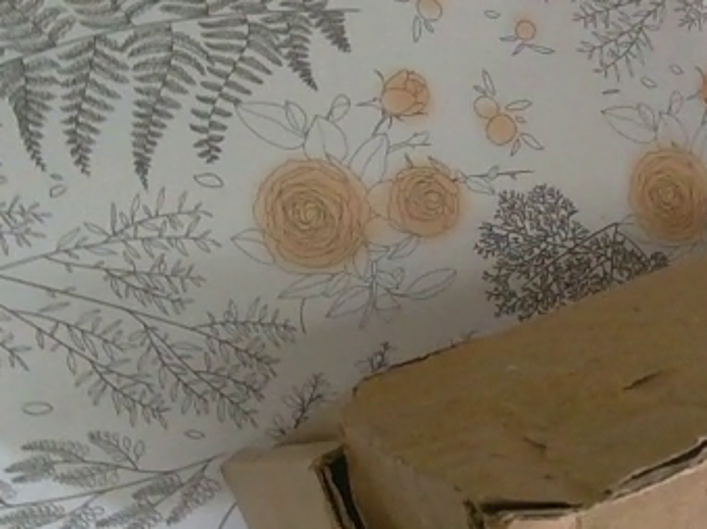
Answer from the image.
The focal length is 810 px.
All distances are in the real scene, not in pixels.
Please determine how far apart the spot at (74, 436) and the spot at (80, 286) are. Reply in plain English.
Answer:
I'd say 4.7 cm.
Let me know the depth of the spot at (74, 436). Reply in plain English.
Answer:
I'd estimate 26.4 cm.
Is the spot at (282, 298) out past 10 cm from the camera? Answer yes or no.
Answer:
yes
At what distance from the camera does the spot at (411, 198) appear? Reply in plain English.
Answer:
Roughly 29.9 cm from the viewpoint.
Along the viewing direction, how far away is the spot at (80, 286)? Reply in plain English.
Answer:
The depth is 27.2 cm.
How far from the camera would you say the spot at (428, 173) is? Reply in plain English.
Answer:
It's 30.1 cm away.
